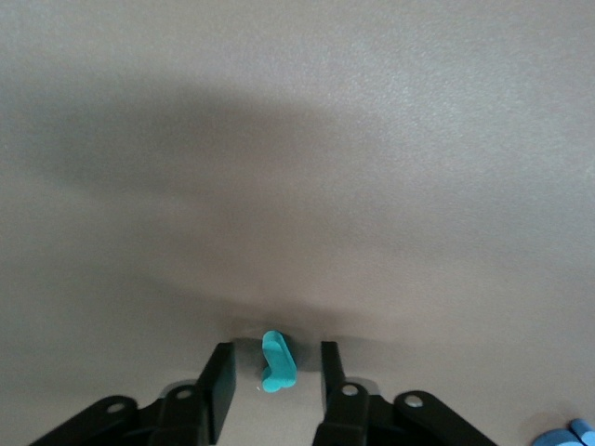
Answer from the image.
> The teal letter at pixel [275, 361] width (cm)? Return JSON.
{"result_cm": 1.3}
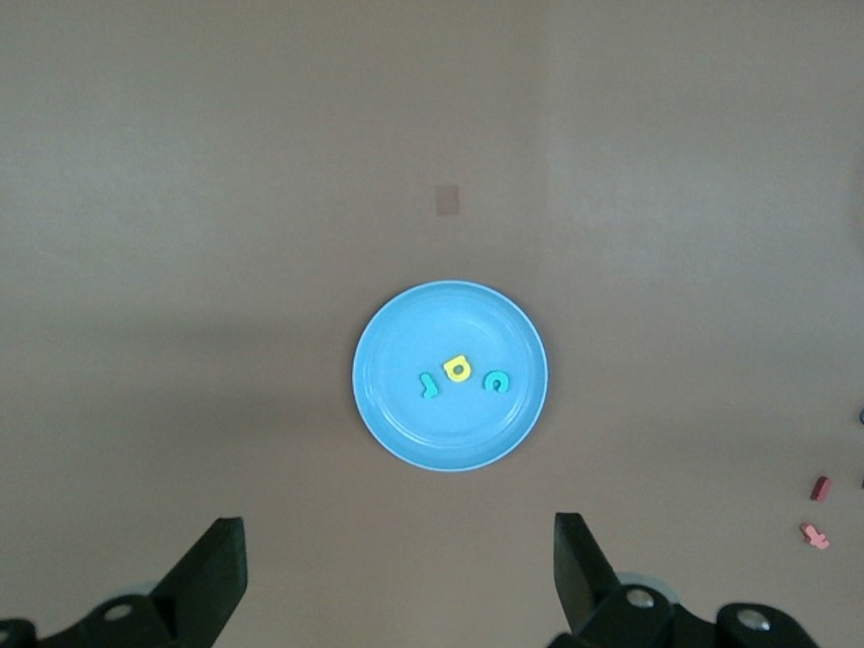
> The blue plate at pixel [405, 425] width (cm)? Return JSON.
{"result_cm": 19.9}
